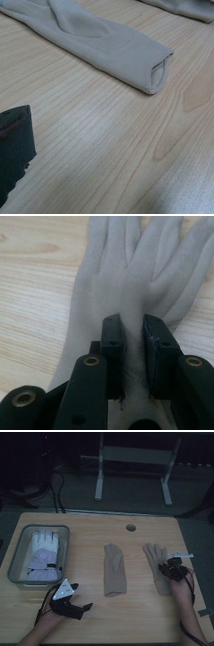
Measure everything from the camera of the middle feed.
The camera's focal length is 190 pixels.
Say the depth of the spot at pixel (63,284). In centimetres, please. Just the number.
14.1
Estimate depth: the spot at pixel (17,249). In centimetres, please. Just the number.
16.0
What's the range from the camera to the spot at pixel (70,296) (centimetres)? Just the number.
13.2
Given the spot at pixel (122,327) and the spot at pixel (208,247), return the one closer to the camera.
spot at pixel (122,327)
The spot at pixel (44,366) is how far from the camera (centimetres)? Just the number.
11.6
The spot at pixel (201,297) closer than 7.8 cm to the lens?
no
How much is the distance from the spot at pixel (44,366) to the spot at pixel (63,284) (centimetres)? Just the number.
6.0
